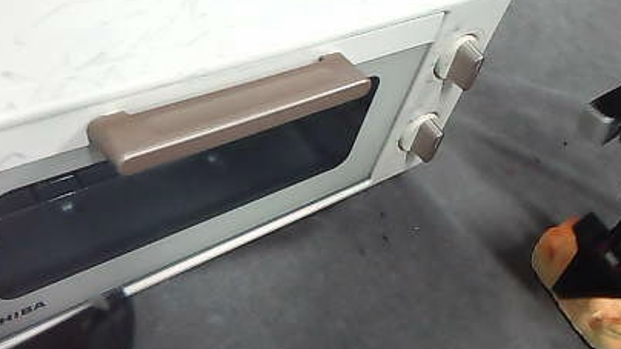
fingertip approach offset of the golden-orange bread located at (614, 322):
32.0 centimeters
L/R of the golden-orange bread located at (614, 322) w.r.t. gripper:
Right
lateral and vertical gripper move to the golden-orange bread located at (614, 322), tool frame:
15.7 centimeters to the right, then 22.8 centimeters down
